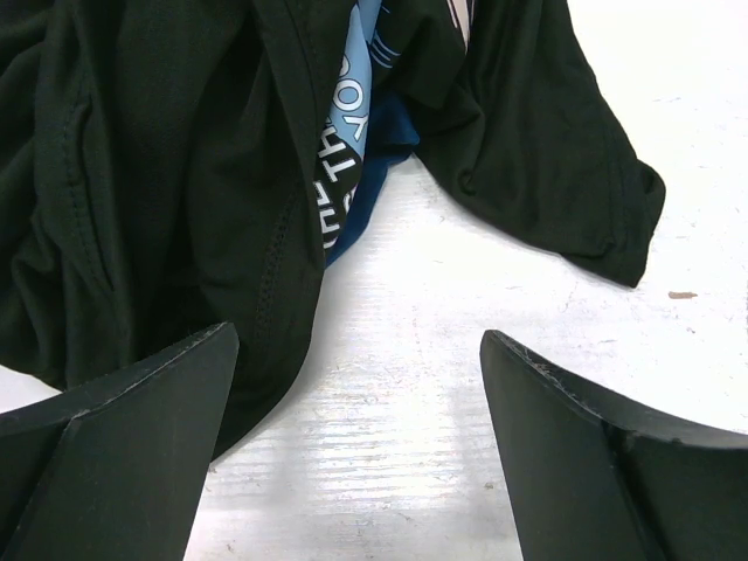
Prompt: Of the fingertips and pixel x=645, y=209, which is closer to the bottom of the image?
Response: the fingertips

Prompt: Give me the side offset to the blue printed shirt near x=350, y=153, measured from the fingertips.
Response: 0.5 cm to the left

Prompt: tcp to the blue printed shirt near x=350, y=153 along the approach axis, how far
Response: about 7.5 cm

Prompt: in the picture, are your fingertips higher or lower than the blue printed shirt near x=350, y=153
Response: lower

